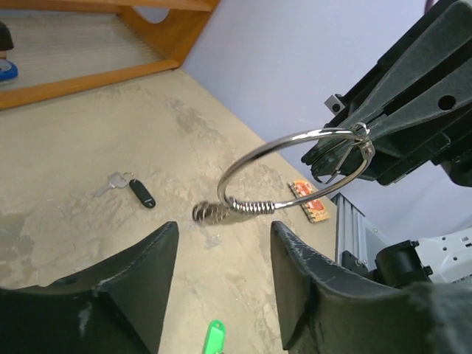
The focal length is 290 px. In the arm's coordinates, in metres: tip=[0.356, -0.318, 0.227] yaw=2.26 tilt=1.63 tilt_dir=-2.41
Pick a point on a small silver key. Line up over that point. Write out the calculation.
Small silver key: at (116, 181)
Going straight down, the gripper lands at: (105, 341)
Error right in the image ≈ -0.048 m (measured parallel to the ground, though from here the point appears right of the landing spot)
Error up in the image ≈ 0.186 m
Image right, in the arm's axes = (cos(yaw), sin(yaw)) = (cos(2.26), sin(2.26)) = (-0.636, 0.772)
Image up, in the arm's axes = (-sin(yaw), cos(yaw)) = (-0.772, -0.636)
Move = error right × image right + error up × image up = -0.048 × (-0.636, 0.772) + 0.186 × (-0.772, -0.636) = (-0.113, -0.155) m
Target = tip + move = (0.356, -0.318) + (-0.113, -0.155) = (0.243, -0.473) m
Distance to move = √((-0.113)² + (-0.155)²) = 0.192 m
Lined up before moving (within 0.02 m)? 0.192 ≥ 0.02, so no
